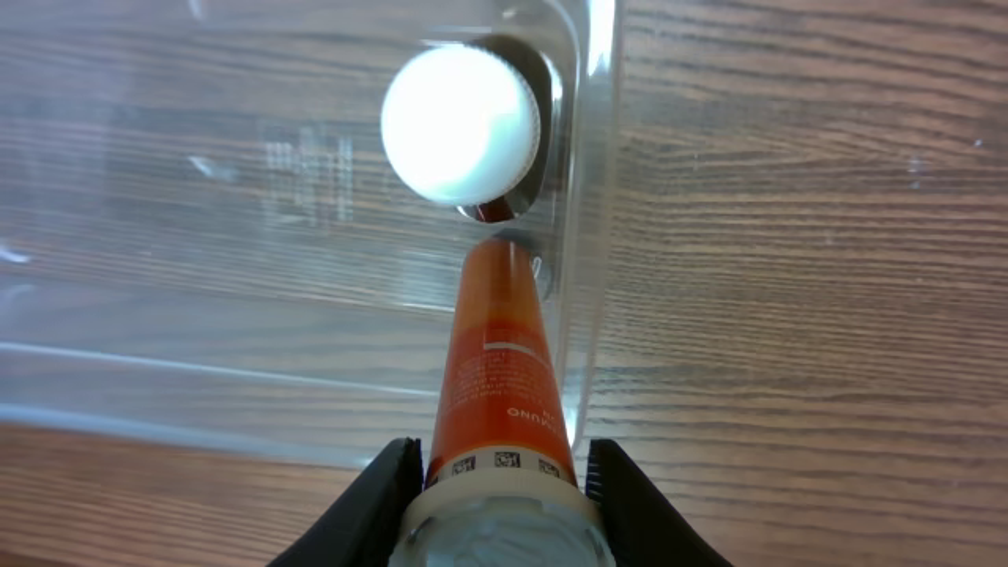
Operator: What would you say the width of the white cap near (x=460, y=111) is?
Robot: Approximately 0.031 metres
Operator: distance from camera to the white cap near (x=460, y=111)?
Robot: Approximately 0.096 metres
